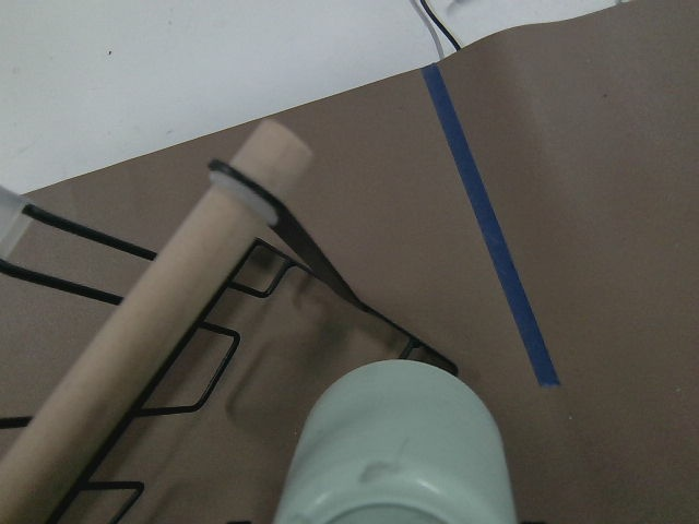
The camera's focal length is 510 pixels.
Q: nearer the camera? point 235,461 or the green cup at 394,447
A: green cup at 394,447
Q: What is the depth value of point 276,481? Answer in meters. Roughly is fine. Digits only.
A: 0.26
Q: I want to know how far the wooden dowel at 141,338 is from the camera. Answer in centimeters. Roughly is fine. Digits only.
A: 10
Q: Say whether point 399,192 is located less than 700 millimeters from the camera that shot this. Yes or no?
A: yes
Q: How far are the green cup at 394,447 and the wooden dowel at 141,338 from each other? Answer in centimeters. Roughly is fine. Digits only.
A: 7
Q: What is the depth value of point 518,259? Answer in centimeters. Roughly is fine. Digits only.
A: 27
